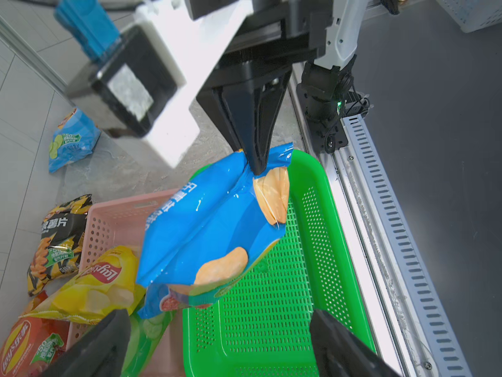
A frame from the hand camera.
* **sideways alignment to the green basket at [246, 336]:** Right 4.5 centimeters.
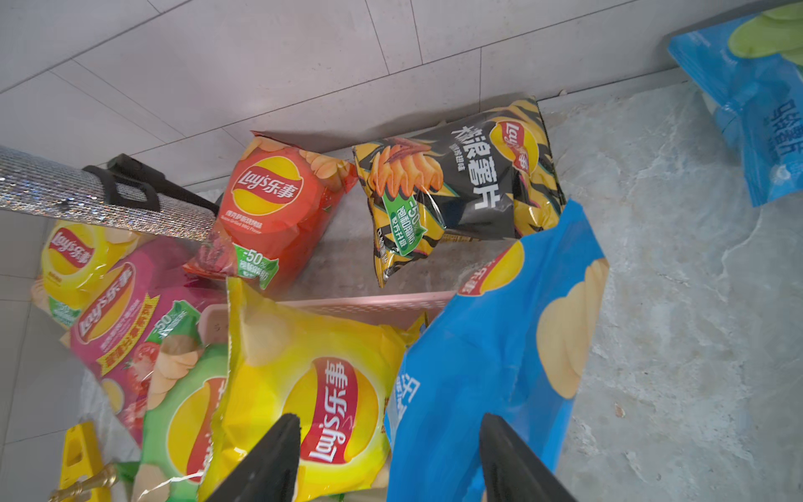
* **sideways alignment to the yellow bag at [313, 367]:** Left 5.7 centimeters.
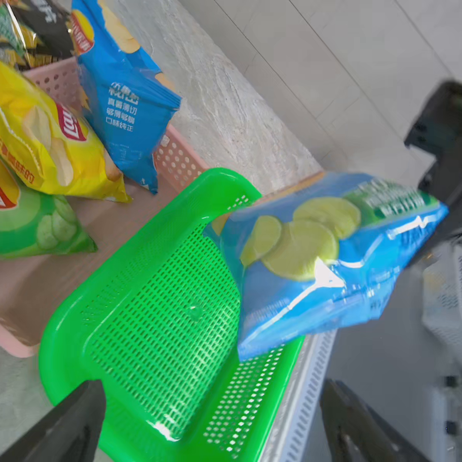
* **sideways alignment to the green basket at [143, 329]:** Left 10.0 centimeters.
